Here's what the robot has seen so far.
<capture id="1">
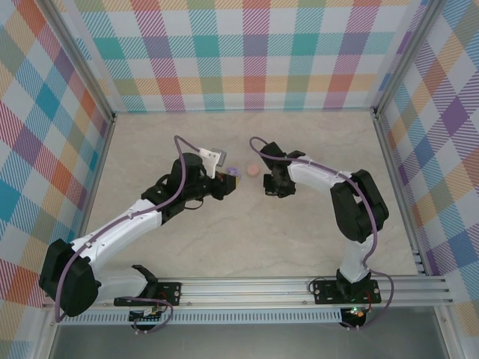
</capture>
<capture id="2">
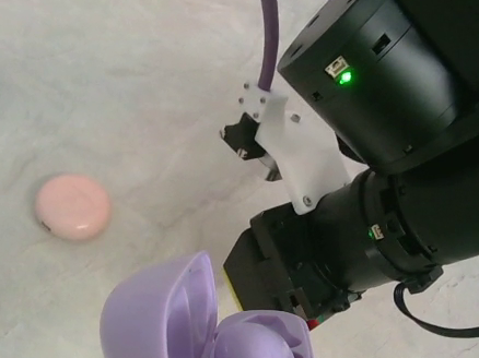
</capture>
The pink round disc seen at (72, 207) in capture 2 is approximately 0.049 m in width.
